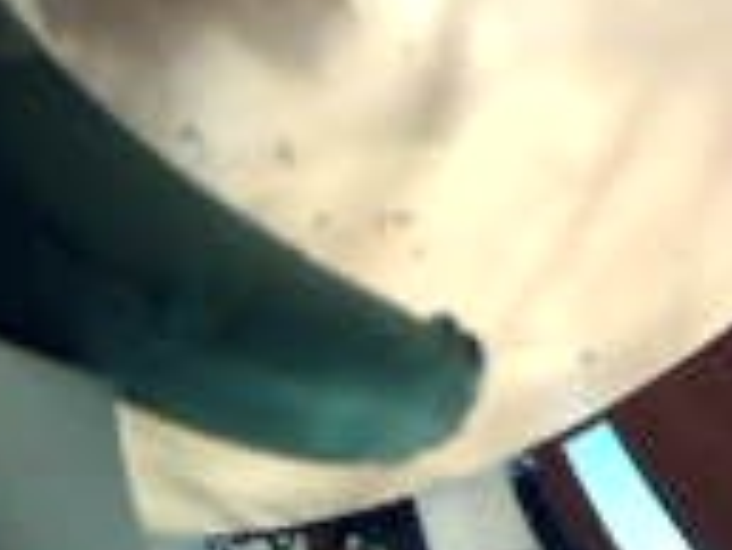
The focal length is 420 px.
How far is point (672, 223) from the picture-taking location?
0.211 metres

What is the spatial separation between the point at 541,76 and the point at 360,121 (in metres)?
0.076

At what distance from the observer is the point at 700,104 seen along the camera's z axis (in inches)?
6.17

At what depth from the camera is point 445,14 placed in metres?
0.133

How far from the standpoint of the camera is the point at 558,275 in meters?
0.227

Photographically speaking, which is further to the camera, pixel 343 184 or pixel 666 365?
pixel 666 365

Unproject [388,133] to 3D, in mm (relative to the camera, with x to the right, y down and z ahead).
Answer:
(7, -54, 166)

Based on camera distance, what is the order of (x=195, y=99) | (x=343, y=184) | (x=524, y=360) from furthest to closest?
(x=524, y=360)
(x=343, y=184)
(x=195, y=99)

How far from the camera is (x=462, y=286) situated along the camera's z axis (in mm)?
226

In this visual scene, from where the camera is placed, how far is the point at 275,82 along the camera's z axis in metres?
0.153

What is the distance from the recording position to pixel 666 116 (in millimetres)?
161

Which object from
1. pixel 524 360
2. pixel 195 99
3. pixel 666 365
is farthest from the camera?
pixel 666 365

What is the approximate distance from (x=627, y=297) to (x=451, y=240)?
135 millimetres

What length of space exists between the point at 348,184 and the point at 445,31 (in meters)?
0.074

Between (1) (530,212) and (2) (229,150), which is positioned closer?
(2) (229,150)

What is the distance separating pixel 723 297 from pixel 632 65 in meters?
0.243

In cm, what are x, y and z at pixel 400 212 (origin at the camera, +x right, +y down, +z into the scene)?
(1.4, -2.7, 19.3)

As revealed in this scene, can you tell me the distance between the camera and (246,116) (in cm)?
16.2

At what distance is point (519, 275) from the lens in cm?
22.4

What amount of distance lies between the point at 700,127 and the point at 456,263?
14.8 cm

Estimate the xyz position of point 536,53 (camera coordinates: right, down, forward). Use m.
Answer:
(0.062, -0.083, 0.142)

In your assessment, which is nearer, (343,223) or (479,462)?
(343,223)

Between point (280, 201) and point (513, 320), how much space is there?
0.472ft
